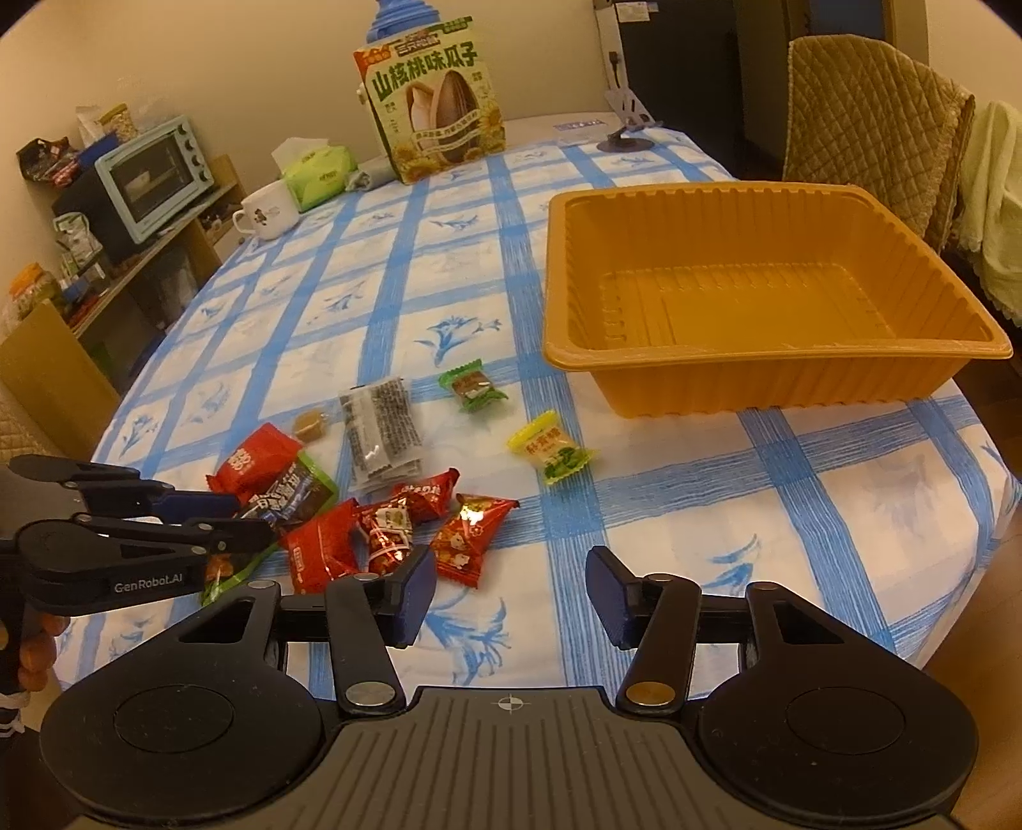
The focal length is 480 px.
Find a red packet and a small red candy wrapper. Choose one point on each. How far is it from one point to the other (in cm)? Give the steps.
Red packet: at (267, 451), depth: about 28.1 cm
Small red candy wrapper: at (459, 546), depth: about 21.4 cm
Difference across the image: about 13.9 cm
Depth difference = 28.1 - 21.4 = 6.7 cm
Total distance = sqrt(difference across the image^2 + depth difference^2) = sqrt(13.9^2 + 6.7^2) = 15.4 cm
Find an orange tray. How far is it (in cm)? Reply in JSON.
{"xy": [725, 295], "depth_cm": 31.8}
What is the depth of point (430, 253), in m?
0.463
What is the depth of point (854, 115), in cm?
53.5
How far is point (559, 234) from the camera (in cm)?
28.9
